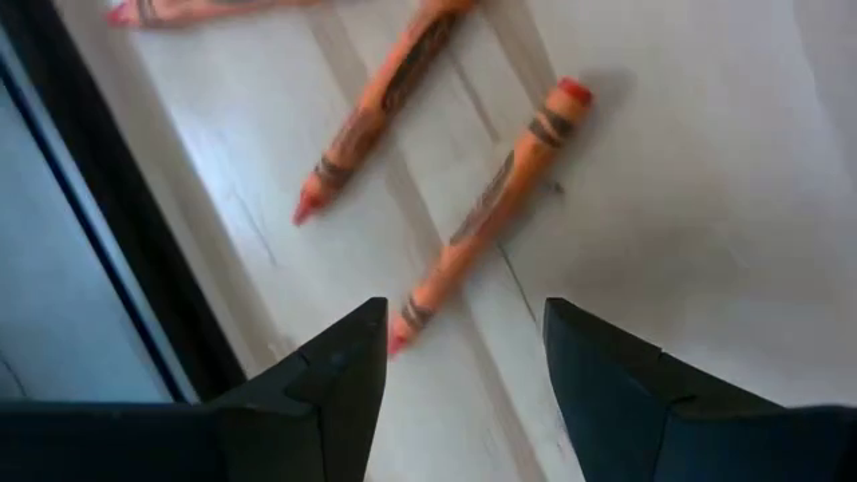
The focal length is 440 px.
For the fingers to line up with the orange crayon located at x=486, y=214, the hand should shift 0.3 cm to the right.
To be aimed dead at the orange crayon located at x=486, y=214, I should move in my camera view up.
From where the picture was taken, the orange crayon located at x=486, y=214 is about 10.4 cm away.
